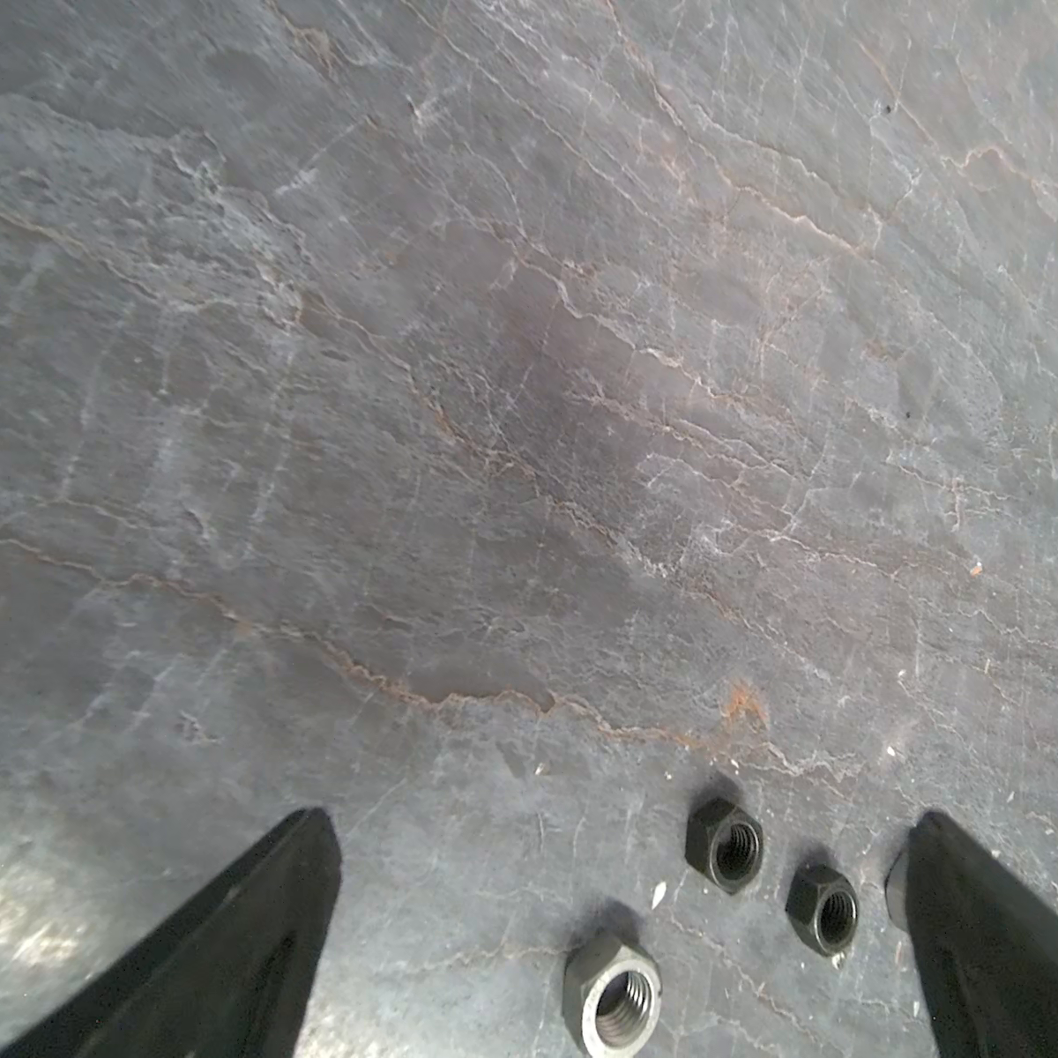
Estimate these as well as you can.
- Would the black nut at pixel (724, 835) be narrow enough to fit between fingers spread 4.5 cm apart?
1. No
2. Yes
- 2
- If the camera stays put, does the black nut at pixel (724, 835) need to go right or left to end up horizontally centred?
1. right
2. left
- 2
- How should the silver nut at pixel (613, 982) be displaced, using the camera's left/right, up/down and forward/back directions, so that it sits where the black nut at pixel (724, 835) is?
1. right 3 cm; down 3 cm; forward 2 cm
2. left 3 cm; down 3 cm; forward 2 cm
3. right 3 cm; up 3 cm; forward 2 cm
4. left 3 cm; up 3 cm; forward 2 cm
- 3
